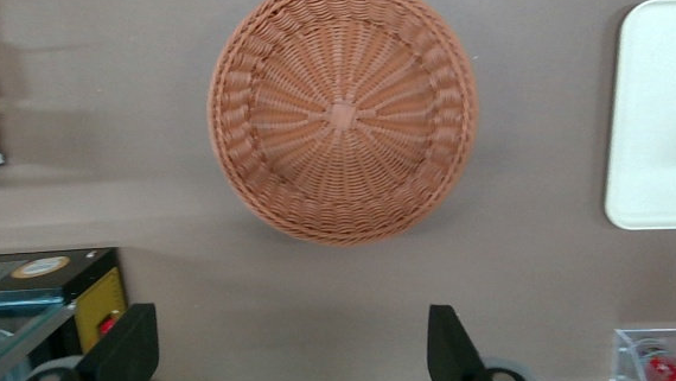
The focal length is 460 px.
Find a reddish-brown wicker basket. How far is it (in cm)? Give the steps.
Location: (344, 97)
Endpoints: (258, 6), (427, 213)
Size in the image = √((427 - 258)² + (213 - 6)²) = 267 px
Physical size ≈ 28.9 cm
Distance from the camera = focal length · physical size / size in the image = 460 · 28.9 / 267 = 49.8 cm
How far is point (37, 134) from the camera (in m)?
0.59
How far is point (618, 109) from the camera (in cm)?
53.2
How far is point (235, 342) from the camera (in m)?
0.63
